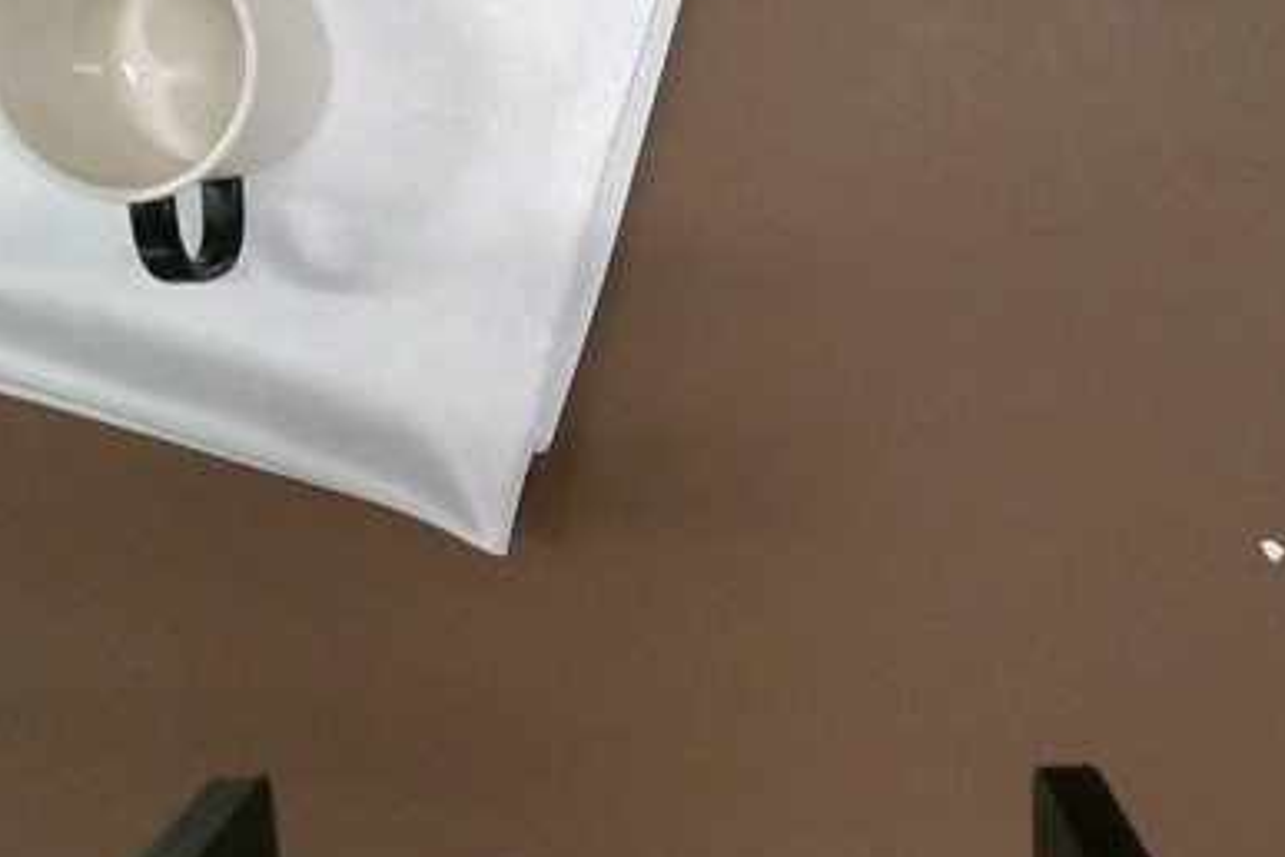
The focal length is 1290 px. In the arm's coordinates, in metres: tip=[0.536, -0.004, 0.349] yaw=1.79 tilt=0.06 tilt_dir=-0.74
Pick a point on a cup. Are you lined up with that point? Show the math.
Cup: pixel (151, 58)
Going straight down, the gripper lands at: (750, 341)
Error right in the picture: about -0.230 m
Error up in the picture: about 0.113 m
Picture right, in the arm's axes = (cos(yaw), sin(yaw)) = (cos(1.79), sin(1.79)) = (-0.217, 0.976)
Picture up, in the arm's axes = (-sin(yaw), cos(yaw)) = (-0.976, -0.217)
Move = error right * picture right + error up * picture up = -0.230 * (-0.217, 0.976) + 0.113 * (-0.976, -0.217) = (-0.060, -0.249) m
Target = tip + move = (0.536, -0.004) + (-0.060, -0.249) = (0.476, -0.253) m
Distance to move = sqrt((-0.060)^2 + (-0.249)^2) = 0.256 m
Lined up (within 0.02 m)? 0.256 >= 0.02, so no
